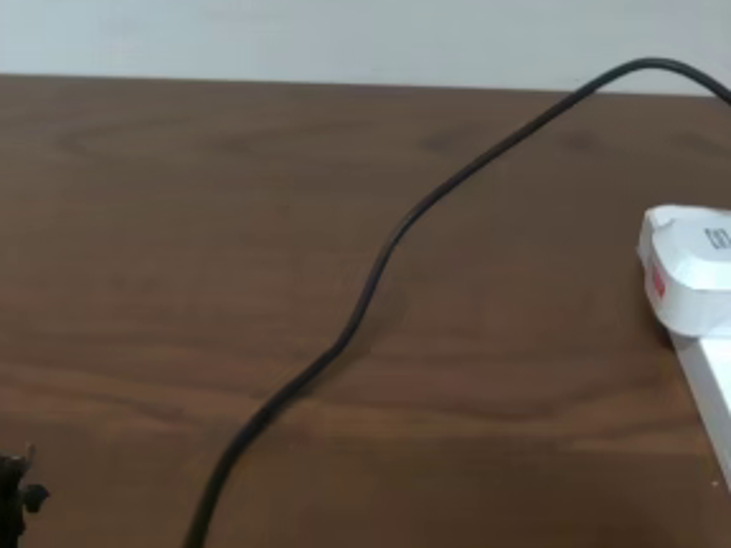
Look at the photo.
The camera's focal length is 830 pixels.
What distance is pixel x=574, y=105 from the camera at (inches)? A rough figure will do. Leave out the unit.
23

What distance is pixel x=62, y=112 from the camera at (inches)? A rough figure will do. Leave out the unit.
23

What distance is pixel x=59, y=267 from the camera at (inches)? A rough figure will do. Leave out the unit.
17

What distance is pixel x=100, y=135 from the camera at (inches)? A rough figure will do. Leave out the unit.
22

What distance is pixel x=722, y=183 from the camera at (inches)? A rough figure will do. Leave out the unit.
19

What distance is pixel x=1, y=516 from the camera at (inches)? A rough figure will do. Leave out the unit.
4

